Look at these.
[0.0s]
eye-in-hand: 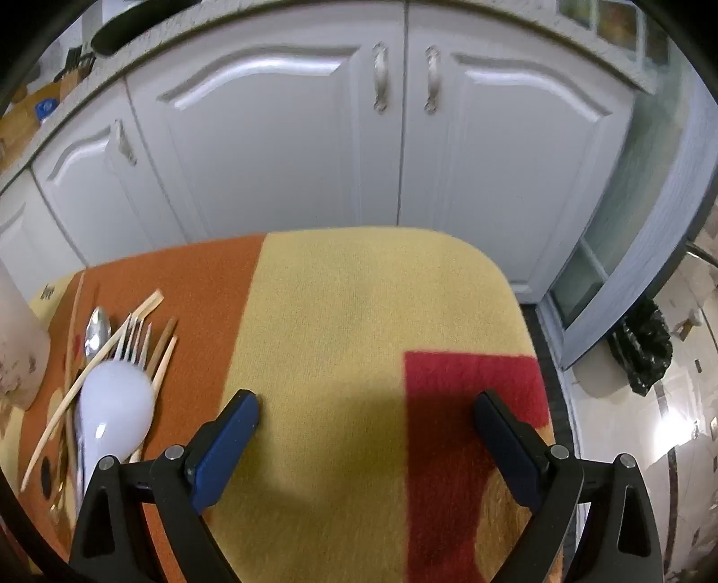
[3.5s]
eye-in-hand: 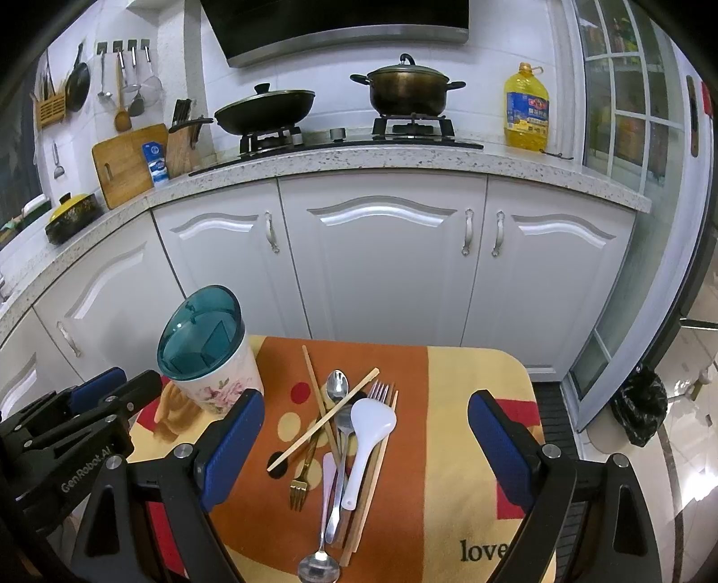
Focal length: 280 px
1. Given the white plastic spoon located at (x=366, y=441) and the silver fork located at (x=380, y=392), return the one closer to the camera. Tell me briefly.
That's the white plastic spoon.
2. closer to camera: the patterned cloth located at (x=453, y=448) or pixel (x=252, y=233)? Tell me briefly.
The patterned cloth located at (x=453, y=448).
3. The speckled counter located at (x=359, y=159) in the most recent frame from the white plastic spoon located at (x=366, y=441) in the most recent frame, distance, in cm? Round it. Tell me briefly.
Estimated: 48 cm.
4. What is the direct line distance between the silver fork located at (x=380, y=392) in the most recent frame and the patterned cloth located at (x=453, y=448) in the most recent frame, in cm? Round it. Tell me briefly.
About 12 cm apart.
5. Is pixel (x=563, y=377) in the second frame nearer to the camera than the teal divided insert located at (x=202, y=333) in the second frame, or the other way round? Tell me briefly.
Looks like the teal divided insert located at (x=202, y=333) in the second frame.
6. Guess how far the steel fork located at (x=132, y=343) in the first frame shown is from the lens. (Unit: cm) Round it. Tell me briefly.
The steel fork located at (x=132, y=343) in the first frame shown sits about 12 cm away.
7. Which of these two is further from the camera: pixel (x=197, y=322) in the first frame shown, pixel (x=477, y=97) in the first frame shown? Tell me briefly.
pixel (x=477, y=97) in the first frame shown
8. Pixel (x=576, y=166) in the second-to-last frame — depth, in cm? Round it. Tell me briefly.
Around 34 cm.
